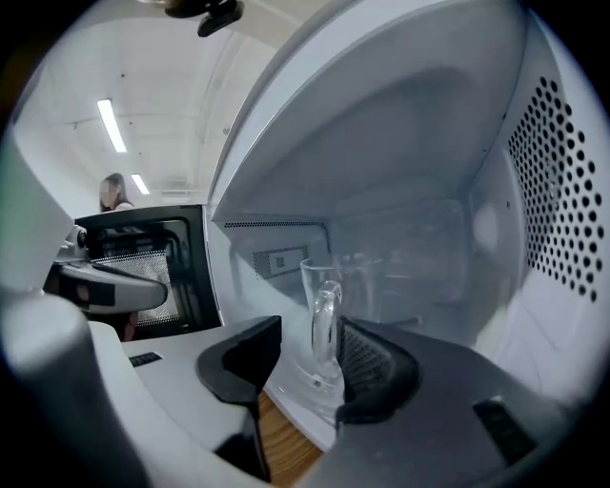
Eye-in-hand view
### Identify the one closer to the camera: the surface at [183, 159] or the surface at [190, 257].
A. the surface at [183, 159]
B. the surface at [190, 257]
B

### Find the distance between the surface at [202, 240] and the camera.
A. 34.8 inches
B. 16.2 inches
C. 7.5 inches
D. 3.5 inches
C

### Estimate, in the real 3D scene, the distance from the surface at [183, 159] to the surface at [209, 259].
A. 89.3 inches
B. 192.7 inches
B

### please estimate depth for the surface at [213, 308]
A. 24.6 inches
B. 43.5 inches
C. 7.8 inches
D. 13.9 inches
C

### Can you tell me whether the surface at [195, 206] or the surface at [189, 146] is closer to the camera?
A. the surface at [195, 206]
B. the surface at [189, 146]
A

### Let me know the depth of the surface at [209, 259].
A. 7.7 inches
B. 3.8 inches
A

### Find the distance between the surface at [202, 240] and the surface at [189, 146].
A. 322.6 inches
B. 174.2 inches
B

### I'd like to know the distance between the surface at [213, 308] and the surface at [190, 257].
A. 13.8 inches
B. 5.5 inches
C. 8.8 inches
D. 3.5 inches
D

